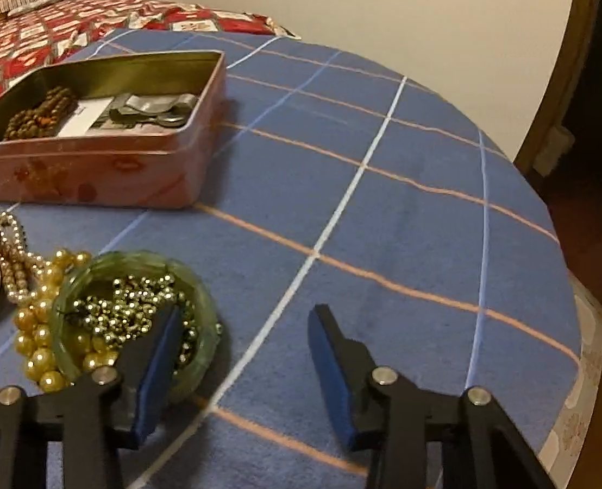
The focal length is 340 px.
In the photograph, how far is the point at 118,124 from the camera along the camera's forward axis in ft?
0.77

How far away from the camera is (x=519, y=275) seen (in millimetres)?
167

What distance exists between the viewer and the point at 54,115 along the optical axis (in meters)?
0.22

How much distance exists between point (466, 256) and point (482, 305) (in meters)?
0.03

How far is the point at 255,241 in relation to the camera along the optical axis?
172 millimetres

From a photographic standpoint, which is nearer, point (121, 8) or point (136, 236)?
point (136, 236)

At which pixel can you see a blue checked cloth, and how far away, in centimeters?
(360, 238), 18.2 centimeters

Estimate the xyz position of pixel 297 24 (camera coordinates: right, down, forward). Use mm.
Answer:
(29, -1137, 1462)

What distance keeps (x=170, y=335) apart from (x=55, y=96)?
27.8cm

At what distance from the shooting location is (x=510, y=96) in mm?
966

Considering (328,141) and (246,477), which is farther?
(328,141)

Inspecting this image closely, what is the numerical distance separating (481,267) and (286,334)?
117mm

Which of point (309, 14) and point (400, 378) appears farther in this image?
point (309, 14)

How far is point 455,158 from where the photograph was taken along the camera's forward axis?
9.70 inches

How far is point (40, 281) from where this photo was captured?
116 millimetres

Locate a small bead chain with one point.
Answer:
(138, 292)

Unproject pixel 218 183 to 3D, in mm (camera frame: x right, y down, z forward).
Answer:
(-51, -38, 200)

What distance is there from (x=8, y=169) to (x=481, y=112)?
1.39m

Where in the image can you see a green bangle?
[121, 262]

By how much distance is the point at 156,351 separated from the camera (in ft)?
0.27
